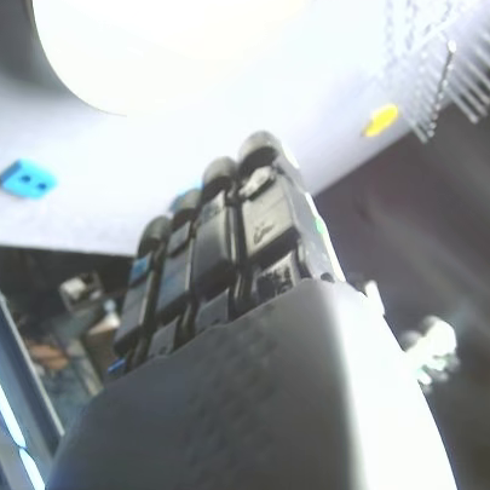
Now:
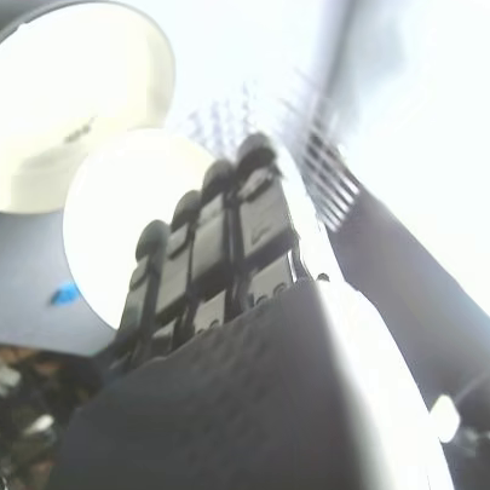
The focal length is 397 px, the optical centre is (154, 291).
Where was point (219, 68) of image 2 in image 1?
out of view
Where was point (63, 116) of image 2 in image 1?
out of view
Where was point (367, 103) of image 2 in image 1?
out of view
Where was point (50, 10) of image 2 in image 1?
out of view
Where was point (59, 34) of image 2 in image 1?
out of view
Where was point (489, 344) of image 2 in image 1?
out of view
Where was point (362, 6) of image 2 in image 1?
out of view
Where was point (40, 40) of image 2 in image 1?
out of view
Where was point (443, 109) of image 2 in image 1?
out of view
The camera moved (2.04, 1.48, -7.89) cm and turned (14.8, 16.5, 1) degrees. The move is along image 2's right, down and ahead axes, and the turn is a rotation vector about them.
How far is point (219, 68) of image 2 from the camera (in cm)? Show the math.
Same point in image 1: out of view, so can't triangulate
Depth by eye ≈ 39.5 cm
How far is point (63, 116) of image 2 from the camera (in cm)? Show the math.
Same point in image 1: out of view, so can't triangulate
Depth by eye ≈ 32.6 cm
